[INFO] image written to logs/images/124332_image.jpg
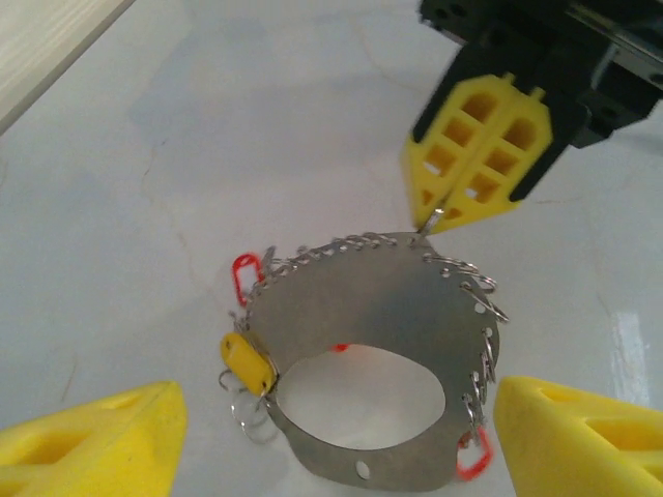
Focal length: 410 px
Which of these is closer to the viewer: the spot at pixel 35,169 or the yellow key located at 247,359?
the yellow key located at 247,359

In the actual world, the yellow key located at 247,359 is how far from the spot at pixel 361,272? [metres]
0.104 metres

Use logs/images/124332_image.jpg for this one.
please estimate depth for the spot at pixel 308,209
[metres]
0.333 metres

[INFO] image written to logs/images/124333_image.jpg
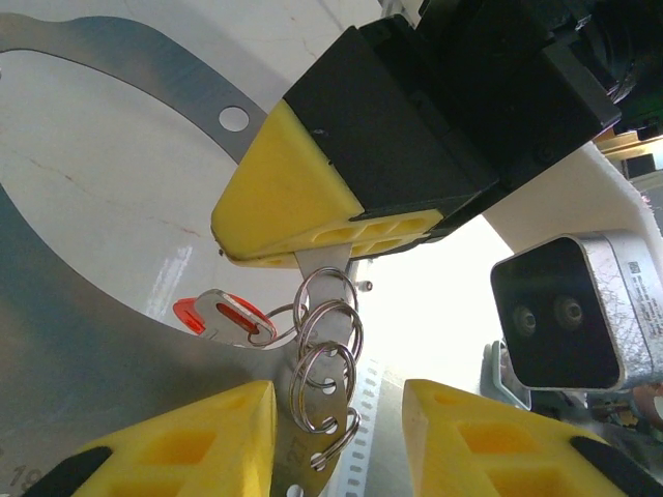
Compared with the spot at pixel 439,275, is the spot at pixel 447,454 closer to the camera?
yes

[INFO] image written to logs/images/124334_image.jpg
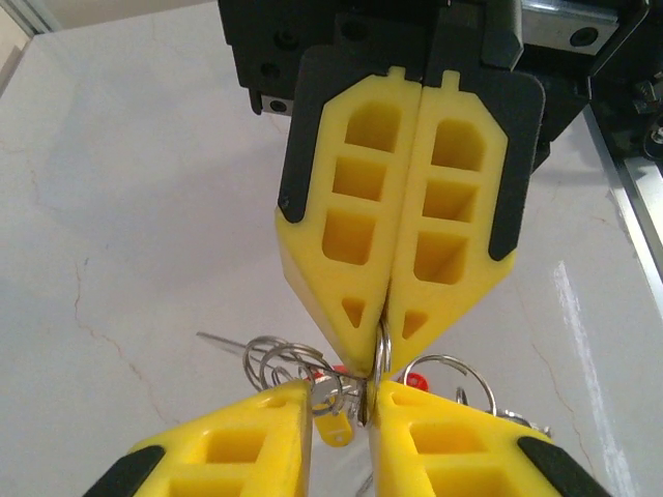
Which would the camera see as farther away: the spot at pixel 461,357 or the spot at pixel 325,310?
the spot at pixel 461,357

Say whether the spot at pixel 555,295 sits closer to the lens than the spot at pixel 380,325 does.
no

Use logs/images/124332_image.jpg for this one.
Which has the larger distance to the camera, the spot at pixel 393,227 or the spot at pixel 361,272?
the spot at pixel 393,227

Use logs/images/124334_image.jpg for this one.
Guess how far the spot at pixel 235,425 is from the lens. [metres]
0.071 metres

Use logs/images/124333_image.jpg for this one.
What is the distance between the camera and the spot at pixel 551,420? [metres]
0.069 metres

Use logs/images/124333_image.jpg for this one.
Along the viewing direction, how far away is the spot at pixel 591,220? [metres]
0.121 metres

